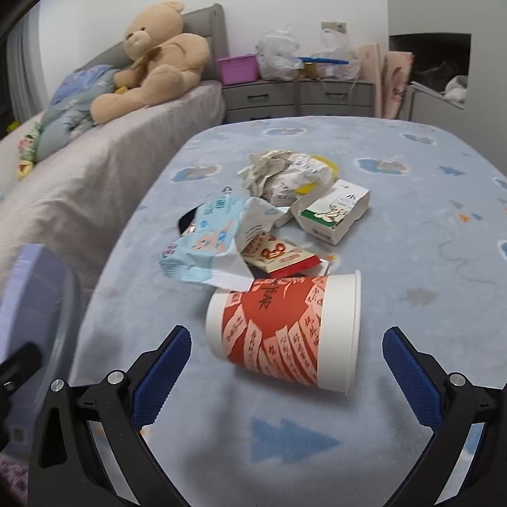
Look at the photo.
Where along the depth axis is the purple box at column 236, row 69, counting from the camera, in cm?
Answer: Around 105.4 cm.
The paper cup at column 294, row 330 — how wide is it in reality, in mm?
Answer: Around 53 mm.
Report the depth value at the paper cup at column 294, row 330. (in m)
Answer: Around 0.106 m.
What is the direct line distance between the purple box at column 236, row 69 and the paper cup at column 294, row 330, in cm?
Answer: Around 152.9 cm.
